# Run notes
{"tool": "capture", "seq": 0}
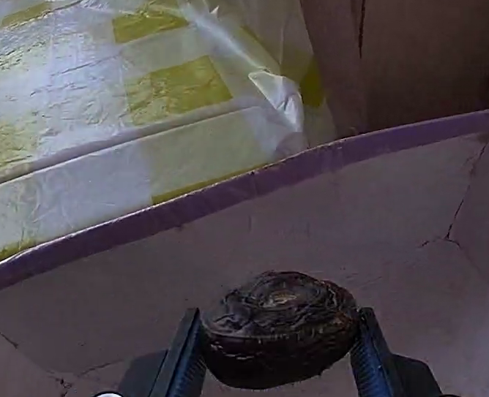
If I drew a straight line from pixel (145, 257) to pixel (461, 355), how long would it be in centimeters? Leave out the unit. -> 19.5
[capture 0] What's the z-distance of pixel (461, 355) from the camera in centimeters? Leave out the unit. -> 24.2
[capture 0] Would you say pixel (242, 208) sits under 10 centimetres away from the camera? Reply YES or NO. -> NO
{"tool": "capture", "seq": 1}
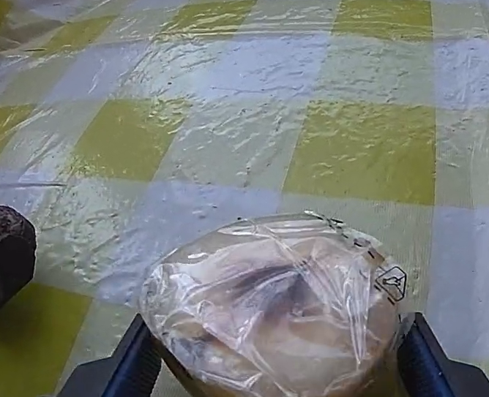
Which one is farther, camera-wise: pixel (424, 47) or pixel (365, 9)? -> pixel (365, 9)
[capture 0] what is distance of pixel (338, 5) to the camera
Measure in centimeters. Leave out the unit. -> 44.6
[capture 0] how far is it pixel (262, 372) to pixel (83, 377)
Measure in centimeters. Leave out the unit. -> 20.0
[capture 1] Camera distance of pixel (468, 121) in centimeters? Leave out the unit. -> 17.4
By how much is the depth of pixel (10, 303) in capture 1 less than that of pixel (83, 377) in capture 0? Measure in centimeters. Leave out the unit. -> 9.1
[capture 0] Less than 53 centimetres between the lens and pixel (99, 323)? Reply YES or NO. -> YES
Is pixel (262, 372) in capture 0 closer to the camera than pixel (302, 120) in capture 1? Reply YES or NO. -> YES
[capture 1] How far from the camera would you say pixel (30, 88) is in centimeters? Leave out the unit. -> 28.1
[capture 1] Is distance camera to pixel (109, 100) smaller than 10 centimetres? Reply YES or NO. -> NO
